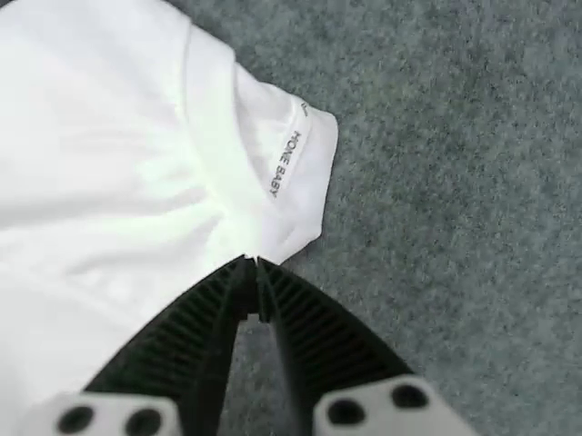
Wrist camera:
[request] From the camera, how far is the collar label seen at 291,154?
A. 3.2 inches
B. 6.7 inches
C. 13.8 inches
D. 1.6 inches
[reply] B
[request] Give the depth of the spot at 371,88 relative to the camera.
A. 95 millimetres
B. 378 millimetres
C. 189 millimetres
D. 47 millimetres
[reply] C
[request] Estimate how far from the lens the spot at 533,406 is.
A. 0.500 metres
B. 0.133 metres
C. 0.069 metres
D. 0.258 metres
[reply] D
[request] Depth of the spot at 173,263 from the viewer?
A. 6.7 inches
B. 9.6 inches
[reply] A
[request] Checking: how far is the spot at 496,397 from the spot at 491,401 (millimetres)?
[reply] 4 millimetres
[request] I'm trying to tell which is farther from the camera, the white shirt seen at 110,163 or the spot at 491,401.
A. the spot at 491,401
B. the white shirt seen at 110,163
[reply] A
